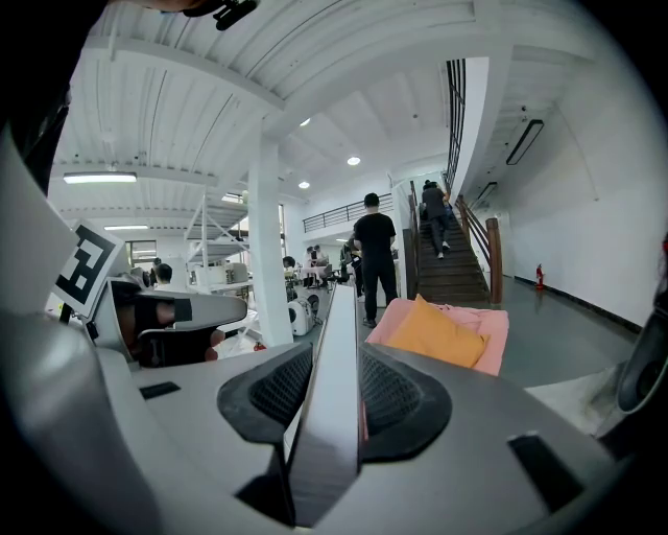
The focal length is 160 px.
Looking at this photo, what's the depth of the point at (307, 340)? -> 65.6 inches, roughly.
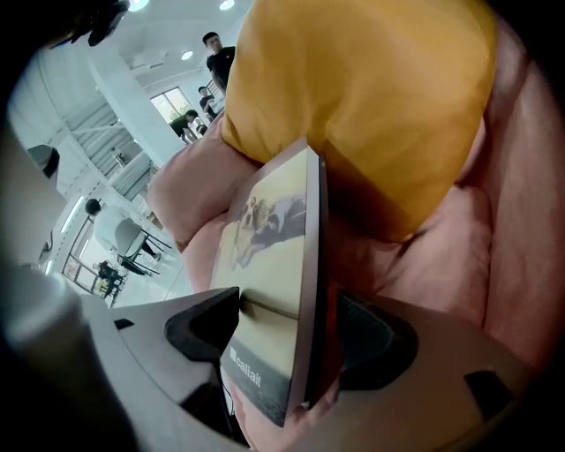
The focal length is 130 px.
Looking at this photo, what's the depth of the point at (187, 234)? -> 9.2 inches, roughly.
